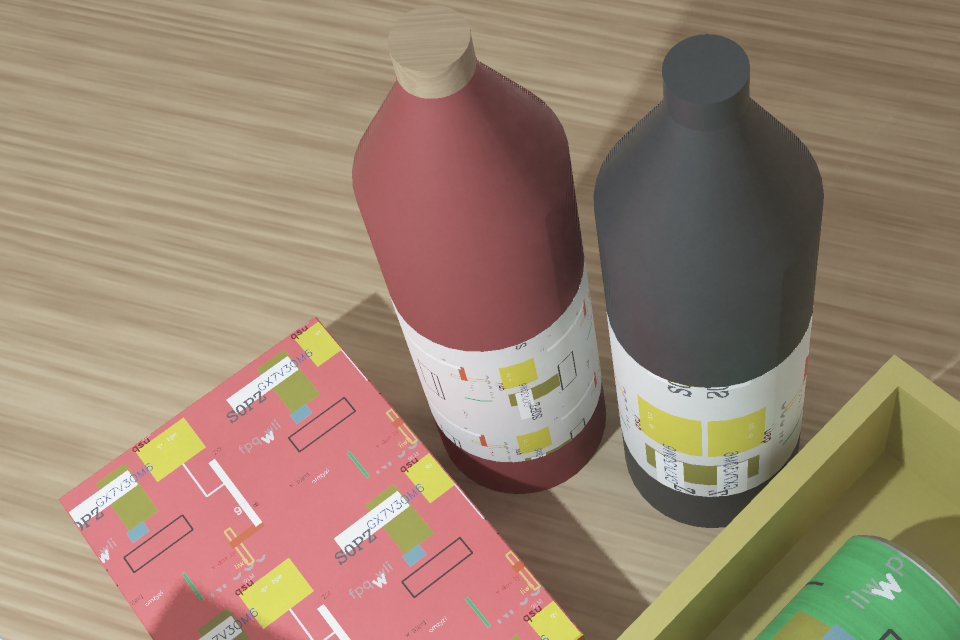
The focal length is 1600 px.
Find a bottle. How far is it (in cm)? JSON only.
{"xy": [483, 258], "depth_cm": 61.9}
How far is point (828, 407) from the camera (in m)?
0.819
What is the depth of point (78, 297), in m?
0.913
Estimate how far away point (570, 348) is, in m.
0.716
